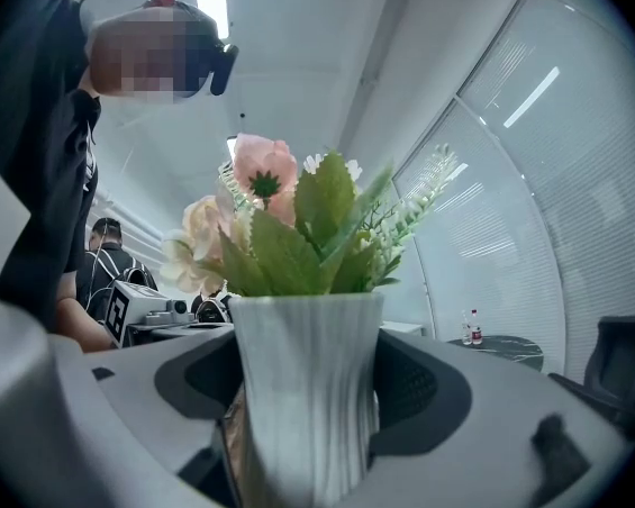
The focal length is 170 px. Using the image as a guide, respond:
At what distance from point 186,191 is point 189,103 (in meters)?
1.804

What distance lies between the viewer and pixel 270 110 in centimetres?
174.8

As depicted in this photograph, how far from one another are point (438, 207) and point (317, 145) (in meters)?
2.120

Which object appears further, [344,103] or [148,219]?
[148,219]

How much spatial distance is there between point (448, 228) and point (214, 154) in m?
3.112

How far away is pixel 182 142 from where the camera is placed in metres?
1.698

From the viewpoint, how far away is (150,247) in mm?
1597

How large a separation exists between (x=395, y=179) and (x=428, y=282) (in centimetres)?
121.4

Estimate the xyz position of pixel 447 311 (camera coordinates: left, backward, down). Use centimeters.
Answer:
(-116.3, -129.2, 52.2)

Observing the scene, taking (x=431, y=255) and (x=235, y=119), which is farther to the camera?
(x=235, y=119)

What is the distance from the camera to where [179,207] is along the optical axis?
106.66 inches

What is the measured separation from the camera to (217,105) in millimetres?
1400

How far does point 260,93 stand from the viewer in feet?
4.879

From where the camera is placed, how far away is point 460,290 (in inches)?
46.41

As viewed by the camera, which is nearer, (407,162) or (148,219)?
(407,162)

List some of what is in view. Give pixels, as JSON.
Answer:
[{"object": "ribbed white vase", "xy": [307, 398]}]

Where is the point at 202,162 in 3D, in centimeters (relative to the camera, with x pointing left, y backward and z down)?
(182.5, -215.4, -146.6)

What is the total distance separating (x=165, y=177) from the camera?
2142 mm
